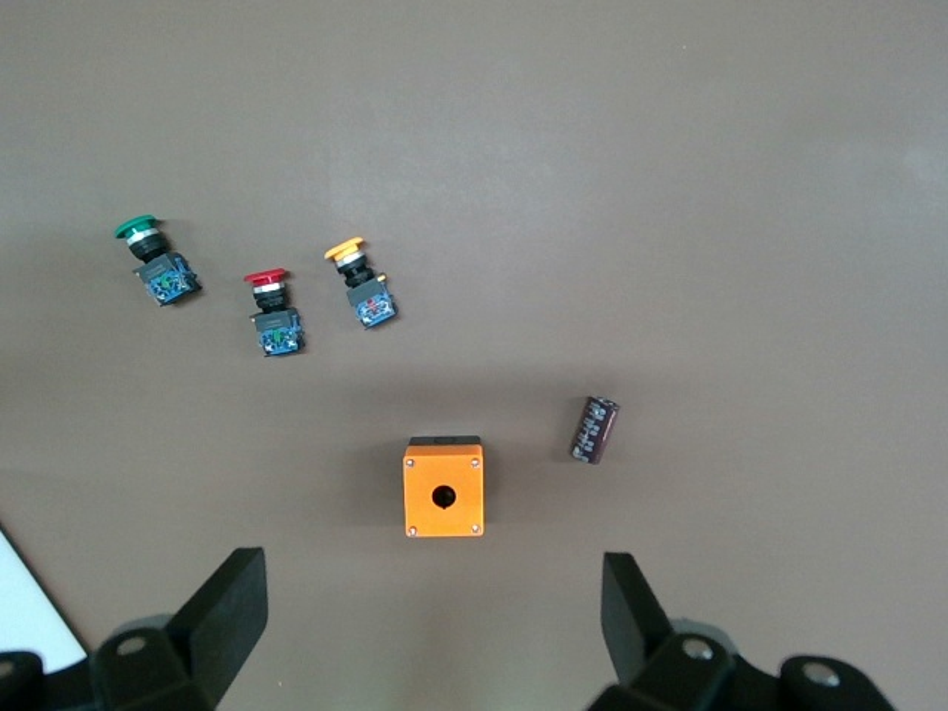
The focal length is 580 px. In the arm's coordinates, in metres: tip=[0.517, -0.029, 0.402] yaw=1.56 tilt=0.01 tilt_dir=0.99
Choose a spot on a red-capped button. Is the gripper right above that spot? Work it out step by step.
Red-capped button: pixel (274, 274)
Spot straight below the gripper: (458, 367)
Gap right in the picture ~ -0.166 m
Gap up in the picture ~ 0.092 m
Picture right, in the arm's axes = (cos(yaw), sin(yaw)) = (cos(1.56), sin(1.56)) = (0.011, 1.000)
Picture up, in the arm's axes = (-sin(yaw), cos(yaw)) = (-1.000, 0.011)
Move = gap right * picture right + gap up * picture up = -0.166 * (0.011, 1.000) + 0.092 * (-1.000, 0.011) = (-0.094, -0.165) m
New position = tip + move = (0.517, -0.029) + (-0.094, -0.165) = (0.423, -0.194) m
Distance to move = sqrt((-0.094)**2 + (-0.165)**2) = 0.190 m
Lined up (within 0.02 m)? 0.190 >= 0.02, so no
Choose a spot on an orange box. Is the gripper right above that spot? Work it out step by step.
Orange box: pixel (442, 467)
Spot straight below the gripper: (458, 367)
Gap right in the picture ~ -0.015 m
Gap up in the picture ~ -0.083 m
Picture right, in the arm's axes = (cos(yaw), sin(yaw)) = (cos(1.56), sin(1.56)) = (0.011, 1.000)
Picture up, in the arm's axes = (-sin(yaw), cos(yaw)) = (-1.000, 0.011)
Move = gap right * picture right + gap up * picture up = -0.015 * (0.011, 1.000) + (-0.083) * (-1.000, 0.011) = (0.083, -0.016) m
New position = tip + move = (0.517, -0.029) + (0.083, -0.016) = (0.600, -0.045) m
Distance to move = sqrt(0.083**2 + (-0.016)**2) = 0.085 m
Lined up (within 0.02 m)? 0.085 >= 0.02, so no
